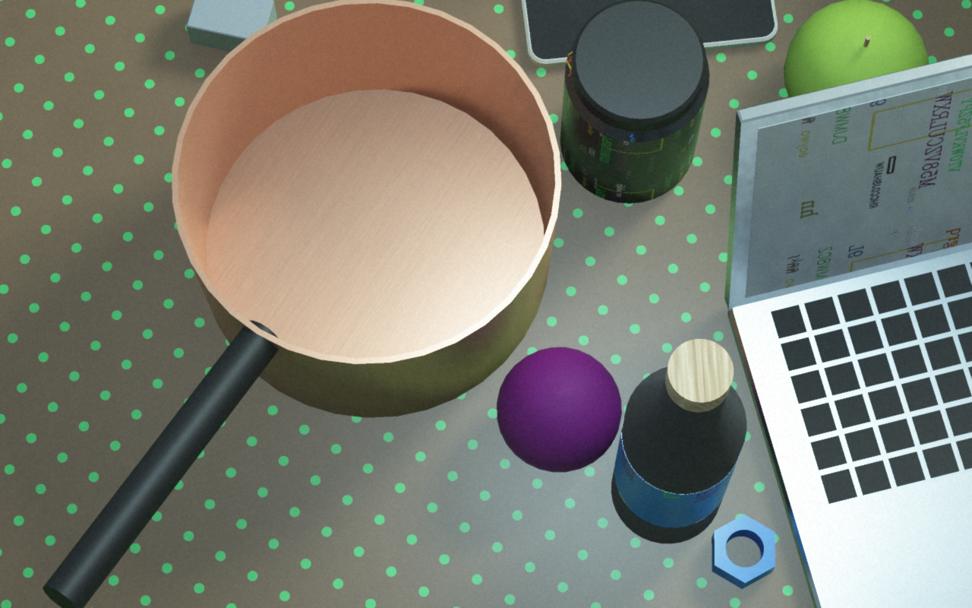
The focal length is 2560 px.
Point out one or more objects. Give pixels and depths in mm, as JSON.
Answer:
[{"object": "block", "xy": [228, 21], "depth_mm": 1438}, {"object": "bottle", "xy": [679, 445], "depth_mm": 1217}]

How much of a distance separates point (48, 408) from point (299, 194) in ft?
0.596

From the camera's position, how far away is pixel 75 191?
143.4 cm

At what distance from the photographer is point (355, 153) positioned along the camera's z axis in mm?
1437

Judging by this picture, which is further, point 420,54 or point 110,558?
point 420,54

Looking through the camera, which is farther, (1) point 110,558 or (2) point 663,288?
(2) point 663,288

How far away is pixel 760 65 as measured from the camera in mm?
1457

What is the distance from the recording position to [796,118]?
4.091 feet

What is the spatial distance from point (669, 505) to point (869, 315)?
187 millimetres

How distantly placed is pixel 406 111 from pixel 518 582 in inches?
10.84

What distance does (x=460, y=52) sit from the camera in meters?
1.370

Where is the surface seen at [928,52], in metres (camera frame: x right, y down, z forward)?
(0.252, -0.143, 1.459)

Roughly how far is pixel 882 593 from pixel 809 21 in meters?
0.314

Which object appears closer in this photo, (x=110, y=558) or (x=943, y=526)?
(x=110, y=558)

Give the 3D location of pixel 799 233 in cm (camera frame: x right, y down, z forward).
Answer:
(16.5, -3.7, 134.6)

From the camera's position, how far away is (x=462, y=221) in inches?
56.08

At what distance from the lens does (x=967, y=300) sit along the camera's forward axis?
4.596 ft

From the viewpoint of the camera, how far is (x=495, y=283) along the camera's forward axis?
1413 mm
